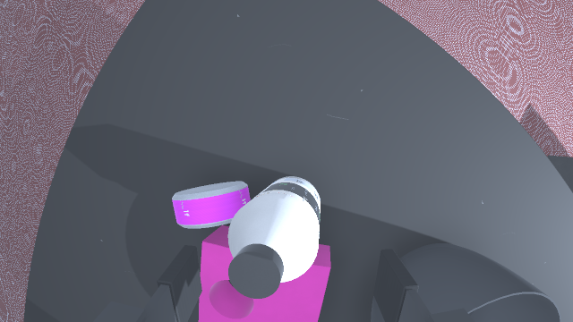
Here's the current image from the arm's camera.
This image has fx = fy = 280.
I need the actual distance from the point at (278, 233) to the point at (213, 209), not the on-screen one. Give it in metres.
0.108
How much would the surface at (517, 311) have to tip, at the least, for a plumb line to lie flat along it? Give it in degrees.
4
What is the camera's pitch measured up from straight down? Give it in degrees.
8
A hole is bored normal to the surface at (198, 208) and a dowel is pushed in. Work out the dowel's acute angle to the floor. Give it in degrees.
85
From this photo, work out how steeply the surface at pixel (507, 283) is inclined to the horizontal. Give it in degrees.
90
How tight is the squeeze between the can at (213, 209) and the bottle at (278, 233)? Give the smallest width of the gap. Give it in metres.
0.005
